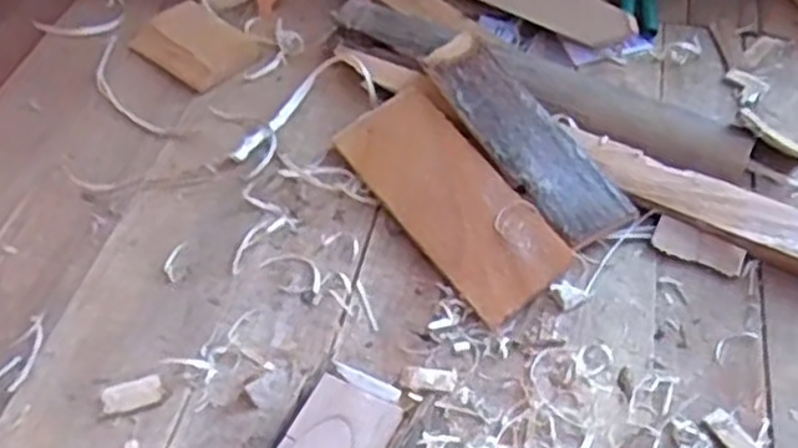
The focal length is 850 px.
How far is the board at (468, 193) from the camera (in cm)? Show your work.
Edge pixels: (370, 110), (536, 296)
Real span ≈ 21.7 cm
Apparent span = sqrt((536 - 370)^2 + (296 - 110)^2) = 249 px
Distance = focal length * real span / apparent span = 850 * 21.7 / 249 = 74.1 cm
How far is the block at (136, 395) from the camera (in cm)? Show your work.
Edge pixels: (101, 405), (163, 387)
Real span ≈ 4.7 cm
Apparent span = sqrt((163 - 101)^2 + (405 - 387)^2) = 65 px
Distance = focal length * real span / apparent span = 850 * 4.7 / 65 = 61.5 cm
